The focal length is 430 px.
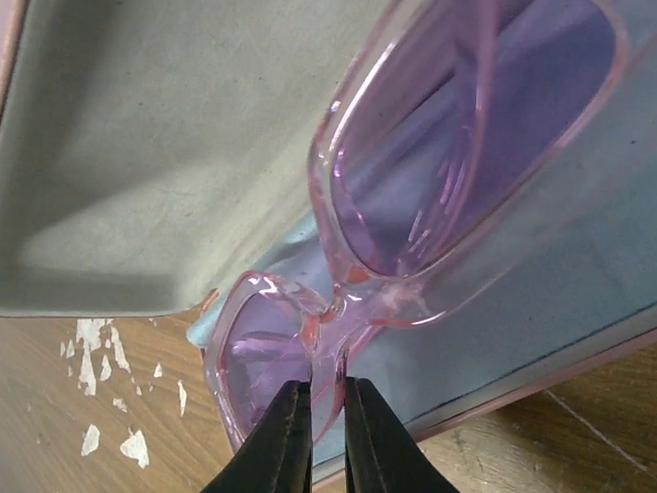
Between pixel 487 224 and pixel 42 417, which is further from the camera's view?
pixel 42 417

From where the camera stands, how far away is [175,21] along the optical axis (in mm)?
80

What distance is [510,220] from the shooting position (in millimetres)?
89

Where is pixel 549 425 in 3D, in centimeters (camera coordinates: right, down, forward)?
(4.6, 3.7, 8.8)

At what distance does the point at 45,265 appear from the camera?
11.6 cm

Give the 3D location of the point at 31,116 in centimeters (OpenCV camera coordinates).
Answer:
(-5.4, -2.4, 7.8)

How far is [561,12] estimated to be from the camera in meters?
0.081

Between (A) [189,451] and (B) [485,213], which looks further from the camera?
(A) [189,451]

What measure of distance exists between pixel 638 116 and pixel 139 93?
0.096m

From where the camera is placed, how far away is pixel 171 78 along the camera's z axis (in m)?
0.089

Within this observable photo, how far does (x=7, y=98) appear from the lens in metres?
0.072

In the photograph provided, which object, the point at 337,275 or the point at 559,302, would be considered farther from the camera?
the point at 337,275

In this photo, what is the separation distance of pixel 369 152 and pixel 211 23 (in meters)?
0.047

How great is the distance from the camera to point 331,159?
11.5cm

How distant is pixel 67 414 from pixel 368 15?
318 millimetres

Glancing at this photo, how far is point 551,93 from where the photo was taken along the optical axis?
8.3cm

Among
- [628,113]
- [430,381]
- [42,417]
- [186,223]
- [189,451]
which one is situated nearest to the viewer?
[628,113]

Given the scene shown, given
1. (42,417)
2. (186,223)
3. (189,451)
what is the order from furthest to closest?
(42,417)
(189,451)
(186,223)

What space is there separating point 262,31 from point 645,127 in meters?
0.074

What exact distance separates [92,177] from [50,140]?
0.015 metres

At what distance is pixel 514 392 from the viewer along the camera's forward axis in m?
0.092

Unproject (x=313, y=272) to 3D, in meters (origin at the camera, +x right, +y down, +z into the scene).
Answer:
(-0.004, 0.008, 0.125)

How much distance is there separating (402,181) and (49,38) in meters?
0.074
